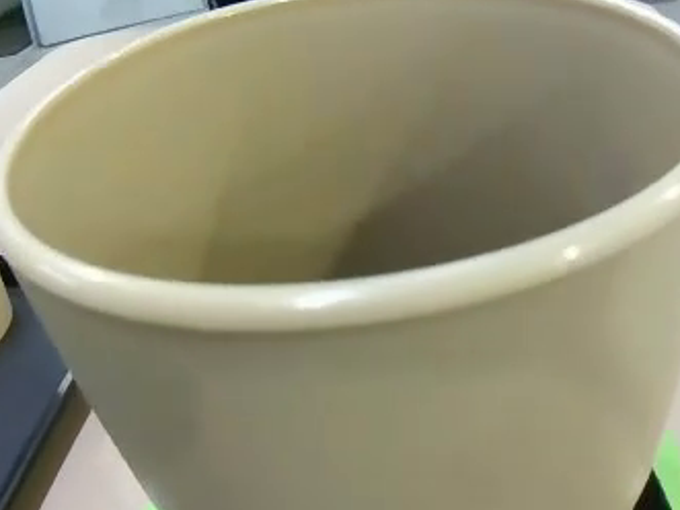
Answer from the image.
depth order pixel [362, 426] vs pixel [192, 40] - farther = pixel [192, 40]
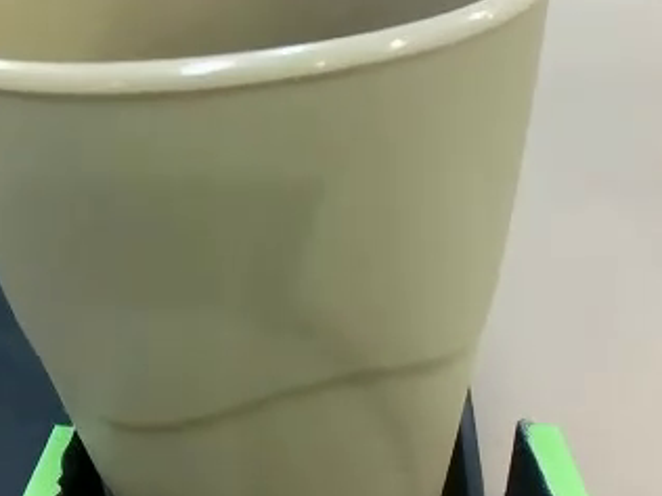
depth order pixel [229, 375] vs pixel [539, 170] - farther = pixel [539, 170]
